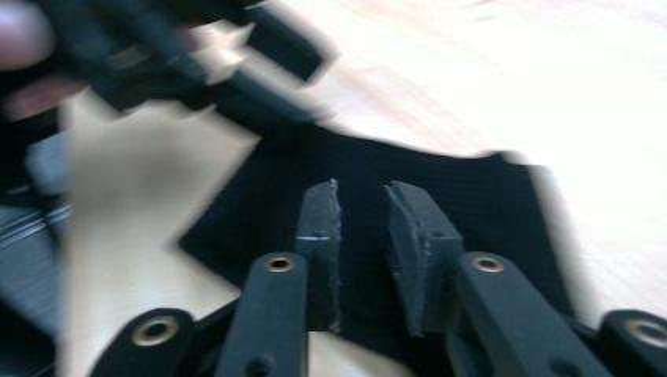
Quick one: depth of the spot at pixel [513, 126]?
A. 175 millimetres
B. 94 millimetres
A
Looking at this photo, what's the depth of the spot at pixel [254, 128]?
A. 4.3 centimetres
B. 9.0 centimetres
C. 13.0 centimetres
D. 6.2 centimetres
C
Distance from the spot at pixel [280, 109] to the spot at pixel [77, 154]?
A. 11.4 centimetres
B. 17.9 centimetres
B
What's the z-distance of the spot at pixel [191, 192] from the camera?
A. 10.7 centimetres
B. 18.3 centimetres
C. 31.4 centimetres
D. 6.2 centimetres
B
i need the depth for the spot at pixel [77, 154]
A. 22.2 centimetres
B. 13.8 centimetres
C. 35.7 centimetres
A
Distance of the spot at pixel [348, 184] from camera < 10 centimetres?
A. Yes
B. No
B
